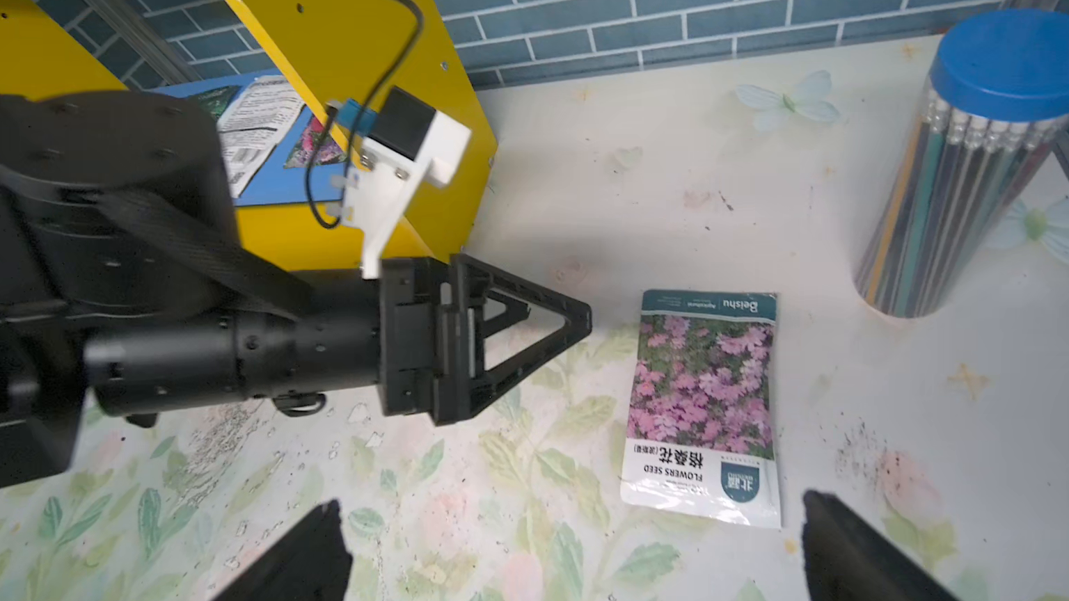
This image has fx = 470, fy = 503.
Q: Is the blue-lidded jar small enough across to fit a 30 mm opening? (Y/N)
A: N
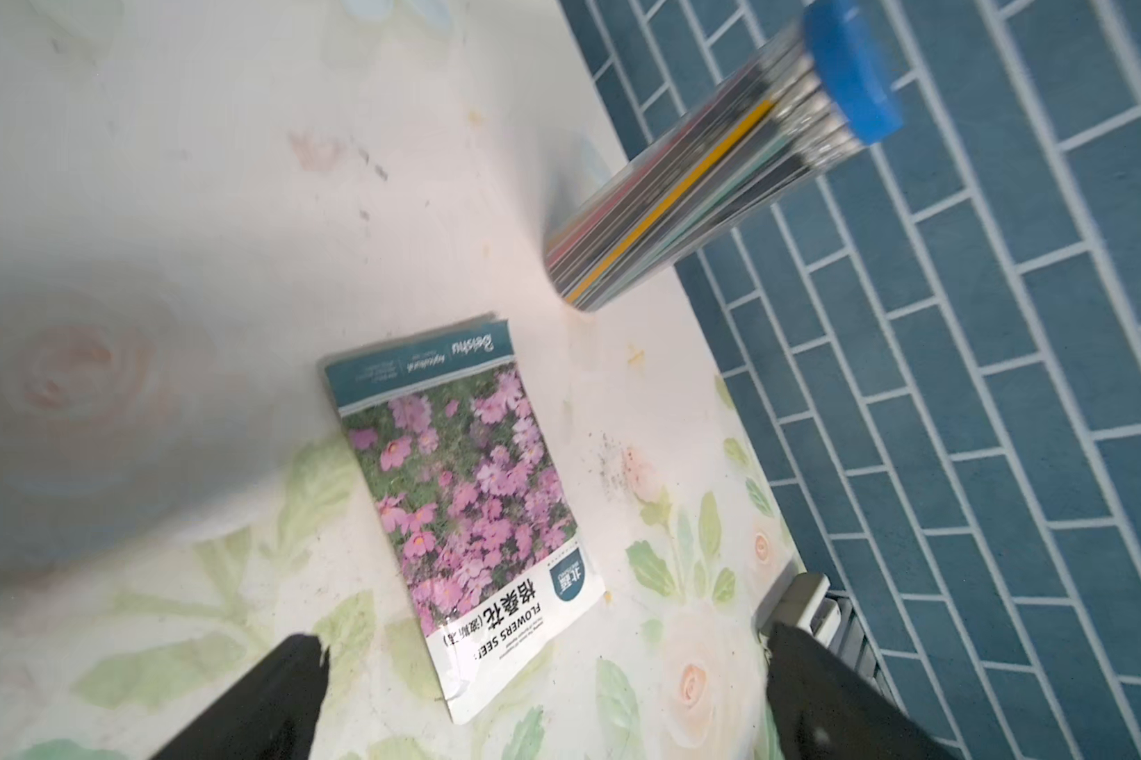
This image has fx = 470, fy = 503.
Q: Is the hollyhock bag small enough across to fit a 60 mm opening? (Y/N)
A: N
